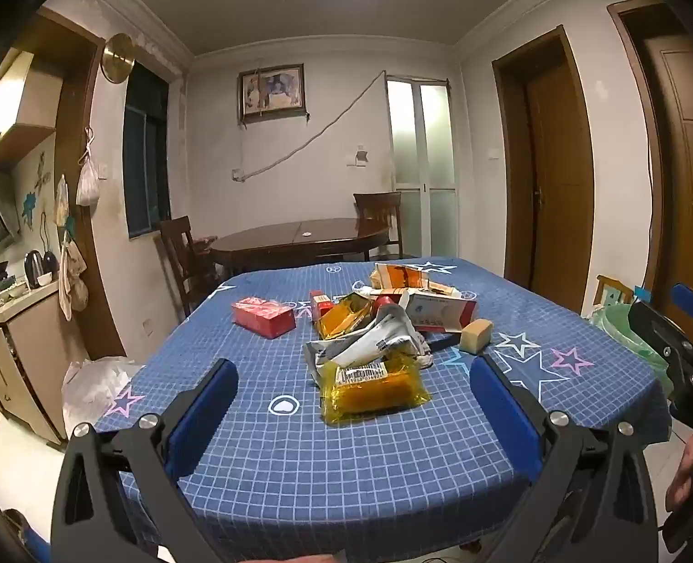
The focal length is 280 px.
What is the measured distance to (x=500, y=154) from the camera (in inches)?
78.42

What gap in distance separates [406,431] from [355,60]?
2.91 metres

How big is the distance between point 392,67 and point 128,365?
314.4 cm

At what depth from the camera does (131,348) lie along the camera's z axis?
128.7 centimetres

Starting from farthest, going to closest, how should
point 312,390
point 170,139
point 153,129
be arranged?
point 170,139
point 153,129
point 312,390

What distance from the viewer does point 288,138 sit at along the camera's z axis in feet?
7.38

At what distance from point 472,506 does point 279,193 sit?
2.53 meters

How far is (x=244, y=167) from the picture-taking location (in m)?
2.28

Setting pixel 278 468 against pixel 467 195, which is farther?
pixel 467 195

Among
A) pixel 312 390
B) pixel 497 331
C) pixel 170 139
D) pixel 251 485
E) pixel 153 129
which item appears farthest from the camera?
pixel 170 139

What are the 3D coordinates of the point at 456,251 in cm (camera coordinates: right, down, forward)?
(116.0, -31.6, 280.3)

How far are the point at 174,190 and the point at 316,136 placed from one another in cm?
139.9

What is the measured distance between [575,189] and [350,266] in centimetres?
189.6

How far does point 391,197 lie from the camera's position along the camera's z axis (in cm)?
239.9

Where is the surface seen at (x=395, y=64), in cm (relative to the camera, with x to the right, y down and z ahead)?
(45.2, -213.3, 213.2)

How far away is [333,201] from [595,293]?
218.3 cm

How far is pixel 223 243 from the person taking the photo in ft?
5.12

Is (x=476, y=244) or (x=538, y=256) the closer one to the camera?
(x=538, y=256)

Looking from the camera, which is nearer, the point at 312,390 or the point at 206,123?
the point at 312,390

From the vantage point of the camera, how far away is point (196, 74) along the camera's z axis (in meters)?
1.92

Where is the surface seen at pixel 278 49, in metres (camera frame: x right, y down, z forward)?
(-0.673, -2.209, 1.956)

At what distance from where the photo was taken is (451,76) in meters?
2.20

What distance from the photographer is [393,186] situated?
2.49 metres
